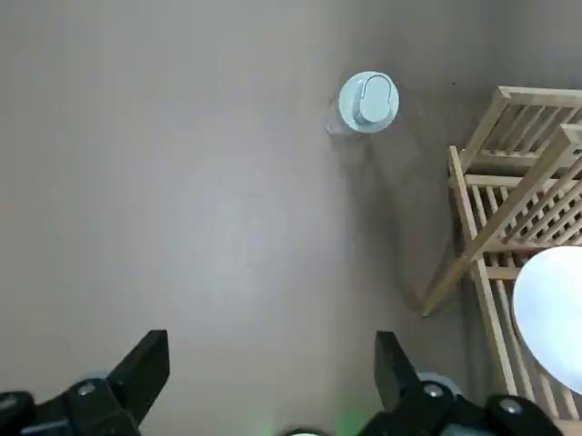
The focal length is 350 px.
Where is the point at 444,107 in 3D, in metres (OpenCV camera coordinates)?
(0.250, -0.190, 0.578)

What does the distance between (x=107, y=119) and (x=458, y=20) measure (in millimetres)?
590

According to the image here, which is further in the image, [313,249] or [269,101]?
[313,249]

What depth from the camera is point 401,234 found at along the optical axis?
2.039ft

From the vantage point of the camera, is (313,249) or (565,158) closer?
(565,158)

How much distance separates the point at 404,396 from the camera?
0.330ft

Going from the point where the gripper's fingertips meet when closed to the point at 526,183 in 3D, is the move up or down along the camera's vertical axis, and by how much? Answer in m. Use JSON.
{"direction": "up", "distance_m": 0.093}

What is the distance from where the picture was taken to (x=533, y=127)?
1.774 feet

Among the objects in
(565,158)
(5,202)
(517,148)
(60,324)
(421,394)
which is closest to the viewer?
(421,394)

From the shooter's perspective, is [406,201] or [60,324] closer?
[406,201]

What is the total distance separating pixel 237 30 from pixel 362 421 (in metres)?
0.748

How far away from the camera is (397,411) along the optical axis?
0.083 metres

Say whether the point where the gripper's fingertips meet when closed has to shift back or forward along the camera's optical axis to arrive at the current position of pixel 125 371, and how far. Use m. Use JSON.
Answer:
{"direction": "back", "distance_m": 0.047}

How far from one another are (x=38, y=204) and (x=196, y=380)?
432mm

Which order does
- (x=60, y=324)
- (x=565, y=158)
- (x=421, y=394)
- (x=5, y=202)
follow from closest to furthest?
1. (x=421, y=394)
2. (x=565, y=158)
3. (x=5, y=202)
4. (x=60, y=324)

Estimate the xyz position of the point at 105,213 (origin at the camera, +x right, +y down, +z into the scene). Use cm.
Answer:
(-33.0, -1.6, 61.8)

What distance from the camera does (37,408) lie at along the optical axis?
0.323 ft

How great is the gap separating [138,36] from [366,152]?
1.350ft

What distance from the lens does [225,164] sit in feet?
1.962

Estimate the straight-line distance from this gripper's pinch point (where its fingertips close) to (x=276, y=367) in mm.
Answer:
567

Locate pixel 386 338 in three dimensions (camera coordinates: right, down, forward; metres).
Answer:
(0.035, 0.043, 0.130)

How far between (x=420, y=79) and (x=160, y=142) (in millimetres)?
441

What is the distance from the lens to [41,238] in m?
0.627

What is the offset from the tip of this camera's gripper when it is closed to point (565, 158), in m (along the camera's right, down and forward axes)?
(0.264, -0.111, 0.172)

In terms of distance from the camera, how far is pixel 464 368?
67.2 cm

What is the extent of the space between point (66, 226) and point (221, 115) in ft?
1.119

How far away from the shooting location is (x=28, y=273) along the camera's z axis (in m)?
0.641
